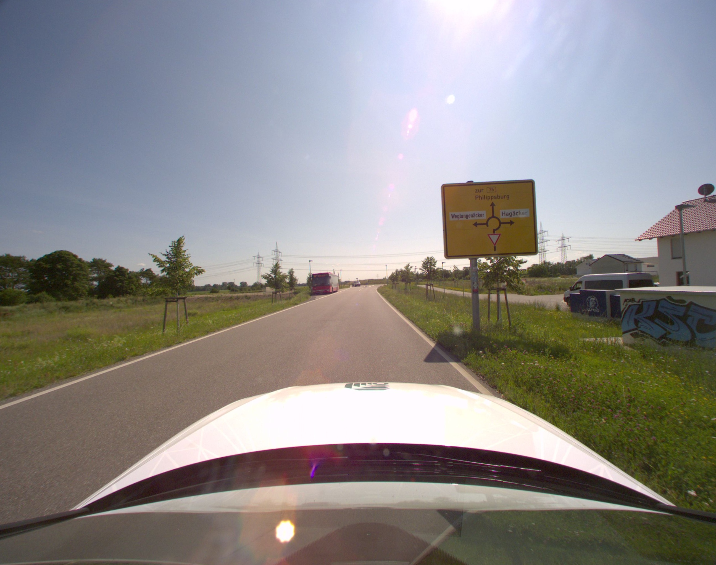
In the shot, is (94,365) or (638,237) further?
(638,237)

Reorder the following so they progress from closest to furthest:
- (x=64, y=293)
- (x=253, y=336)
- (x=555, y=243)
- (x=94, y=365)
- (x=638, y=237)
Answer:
(x=94, y=365), (x=253, y=336), (x=555, y=243), (x=638, y=237), (x=64, y=293)

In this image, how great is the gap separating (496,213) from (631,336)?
5.96 m

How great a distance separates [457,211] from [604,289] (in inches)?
369

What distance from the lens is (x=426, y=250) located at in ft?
29.3

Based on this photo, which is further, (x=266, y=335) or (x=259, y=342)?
(x=266, y=335)

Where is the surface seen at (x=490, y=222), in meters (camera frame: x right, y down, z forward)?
(4.12, -1.87, 8.69)

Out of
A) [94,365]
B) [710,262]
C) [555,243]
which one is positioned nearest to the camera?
[94,365]

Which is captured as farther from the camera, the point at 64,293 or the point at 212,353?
the point at 64,293

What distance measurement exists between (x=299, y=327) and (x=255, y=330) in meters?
1.38

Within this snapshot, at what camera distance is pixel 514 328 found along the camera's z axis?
10123mm

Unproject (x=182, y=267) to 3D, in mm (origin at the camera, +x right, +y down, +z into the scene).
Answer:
(-7317, -539, 10855)

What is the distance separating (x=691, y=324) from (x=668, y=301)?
0.78m

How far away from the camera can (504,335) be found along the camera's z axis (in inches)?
296

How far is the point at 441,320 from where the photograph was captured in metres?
9.18

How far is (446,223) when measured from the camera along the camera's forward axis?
28.7 feet

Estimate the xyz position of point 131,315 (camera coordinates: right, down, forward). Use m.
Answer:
(-28.74, 4.24, 33.20)

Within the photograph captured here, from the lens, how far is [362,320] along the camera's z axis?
10480 millimetres

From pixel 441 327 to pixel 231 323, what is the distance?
8.17m

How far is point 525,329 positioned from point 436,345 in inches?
239

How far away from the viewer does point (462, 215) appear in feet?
28.7

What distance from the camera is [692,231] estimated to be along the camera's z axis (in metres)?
18.6

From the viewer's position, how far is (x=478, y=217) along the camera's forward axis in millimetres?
7996
